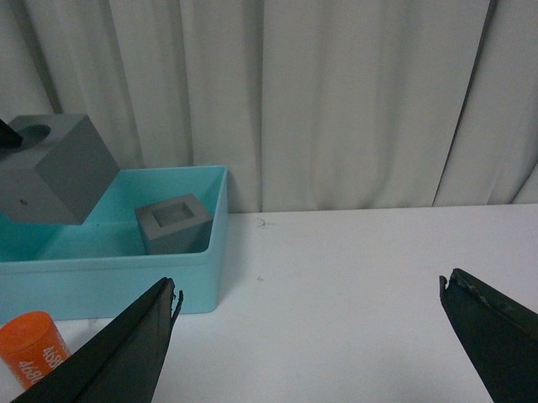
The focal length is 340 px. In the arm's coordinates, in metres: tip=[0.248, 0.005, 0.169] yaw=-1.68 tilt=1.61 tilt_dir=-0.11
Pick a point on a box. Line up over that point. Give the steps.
Box: at (110, 281)
Where the gripper would land: below the image
Offset right in the image ≈ -0.197 m
Offset up in the image ≈ 0.221 m
Image right, in the arm's axes = (cos(yaw), sin(yaw)) = (cos(-1.68), sin(-1.68)) = (-0.109, -0.994)
Image up, in the arm's axes = (-sin(yaw), cos(yaw)) = (0.994, -0.109)
Move = offset right * image right + offset up * image up = -0.197 * (-0.109, -0.994) + 0.221 * (0.994, -0.109) = (0.241, 0.172) m
New position = tip + move = (0.248, 0.005) + (0.241, 0.172) = (0.489, 0.177) m
Length of the move = sqrt(0.241^2 + 0.172^2) = 0.296 m
Lined up already (within 0.02 m)? 0.296 >= 0.02, so no
